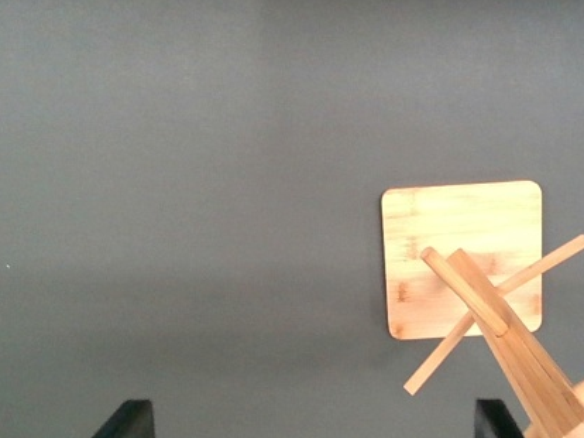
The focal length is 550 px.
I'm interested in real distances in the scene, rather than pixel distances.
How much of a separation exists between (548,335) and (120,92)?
0.519 m

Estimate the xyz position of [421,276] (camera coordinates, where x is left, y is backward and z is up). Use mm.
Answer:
(-135, -560, -60)

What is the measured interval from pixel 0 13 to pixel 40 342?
35.0 cm

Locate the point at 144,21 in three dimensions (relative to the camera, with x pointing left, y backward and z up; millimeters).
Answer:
(147, -563, 198)

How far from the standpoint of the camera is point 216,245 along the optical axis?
0.590 meters

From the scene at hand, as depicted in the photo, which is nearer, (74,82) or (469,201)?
(469,201)

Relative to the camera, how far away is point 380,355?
0.590m

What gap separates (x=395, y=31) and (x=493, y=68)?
0.104 metres

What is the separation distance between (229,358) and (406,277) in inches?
8.47

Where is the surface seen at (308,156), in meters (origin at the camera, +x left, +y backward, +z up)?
(-0.017, -0.564, 0.064)

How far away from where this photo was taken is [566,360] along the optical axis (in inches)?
22.38

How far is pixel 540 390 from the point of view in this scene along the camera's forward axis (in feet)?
0.863

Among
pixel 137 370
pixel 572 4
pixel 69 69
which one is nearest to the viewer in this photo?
pixel 572 4

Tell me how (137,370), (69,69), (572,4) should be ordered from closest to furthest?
(572,4) → (69,69) → (137,370)

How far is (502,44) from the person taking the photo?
52.6 centimetres

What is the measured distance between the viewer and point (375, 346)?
588 millimetres

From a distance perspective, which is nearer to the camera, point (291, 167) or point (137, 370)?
point (291, 167)

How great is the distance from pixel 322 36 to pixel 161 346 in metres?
0.374

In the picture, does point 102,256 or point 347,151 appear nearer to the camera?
point 347,151

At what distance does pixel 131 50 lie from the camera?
1.865ft

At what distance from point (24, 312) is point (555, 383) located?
1.843ft

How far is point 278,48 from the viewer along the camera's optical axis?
0.552m

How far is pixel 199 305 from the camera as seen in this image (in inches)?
23.74
